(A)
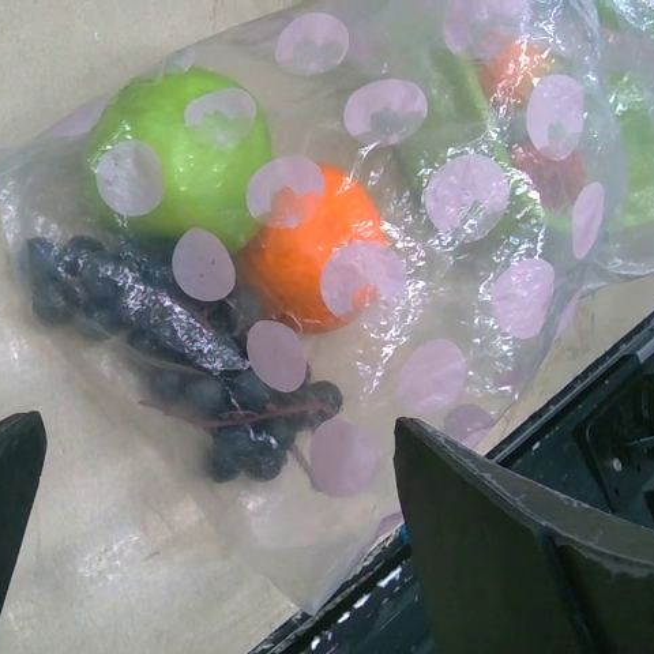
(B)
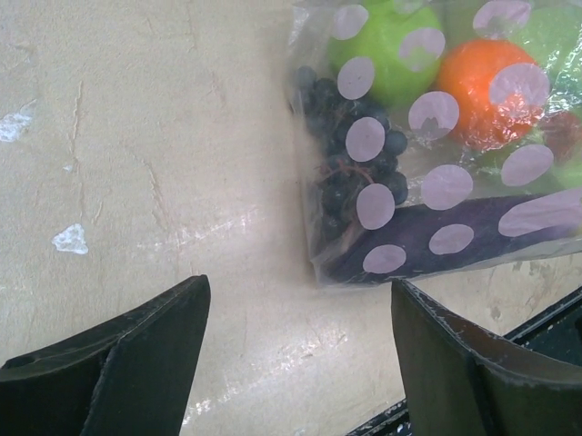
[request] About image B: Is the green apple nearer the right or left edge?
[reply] Right.
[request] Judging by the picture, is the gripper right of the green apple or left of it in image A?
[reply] Right.
